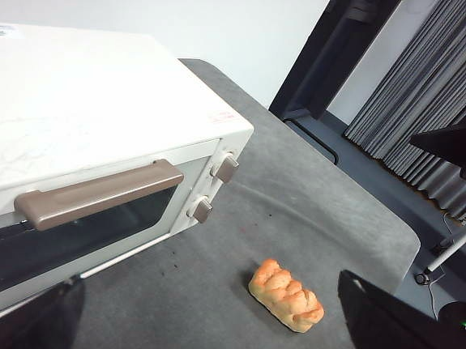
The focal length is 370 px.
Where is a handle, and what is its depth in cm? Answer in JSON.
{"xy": [47, 210], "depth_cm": 23.7}
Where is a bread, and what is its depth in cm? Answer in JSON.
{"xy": [293, 304], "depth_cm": 48.1}
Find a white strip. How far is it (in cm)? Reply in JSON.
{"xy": [162, 238], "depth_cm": 48.2}
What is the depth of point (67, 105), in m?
0.307
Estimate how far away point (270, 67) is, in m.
1.503
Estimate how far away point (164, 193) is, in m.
0.399
